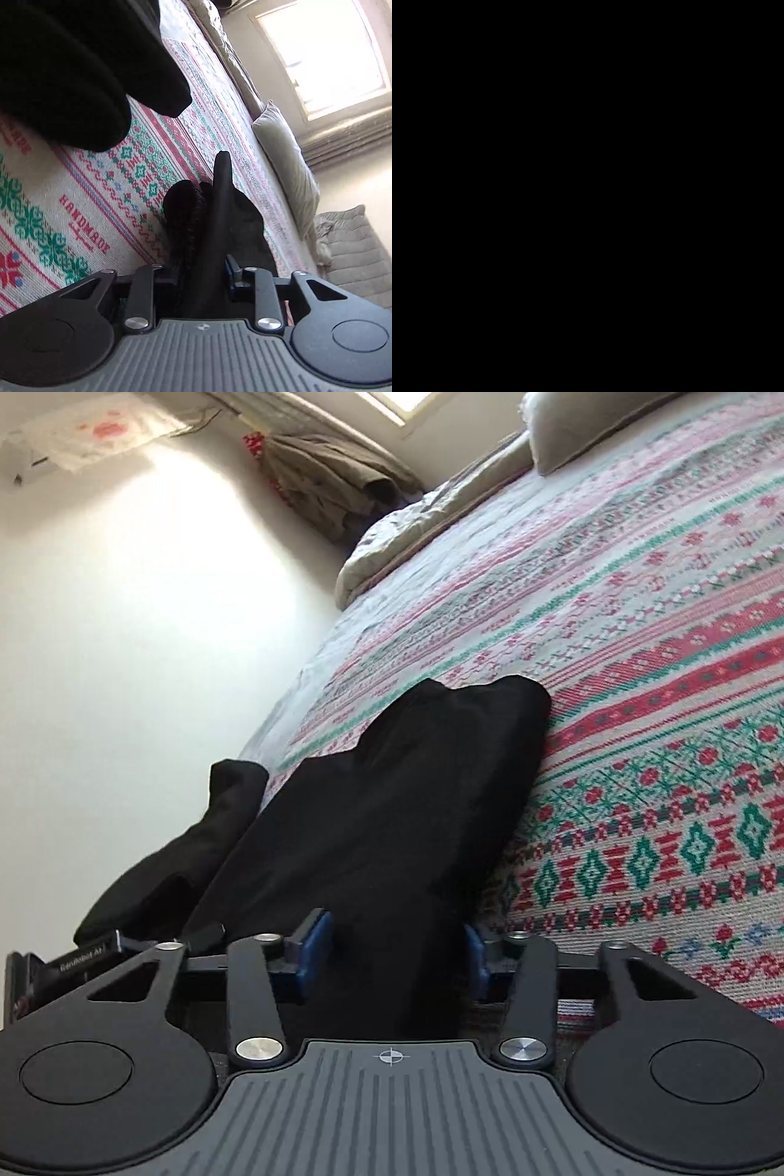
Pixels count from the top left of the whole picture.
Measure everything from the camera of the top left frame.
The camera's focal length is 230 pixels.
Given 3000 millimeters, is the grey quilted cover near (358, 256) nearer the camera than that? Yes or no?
Yes.
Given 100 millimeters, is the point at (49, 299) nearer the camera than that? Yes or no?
Yes.
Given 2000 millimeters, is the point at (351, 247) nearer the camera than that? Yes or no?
Yes.
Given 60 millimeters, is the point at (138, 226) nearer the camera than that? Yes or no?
No.
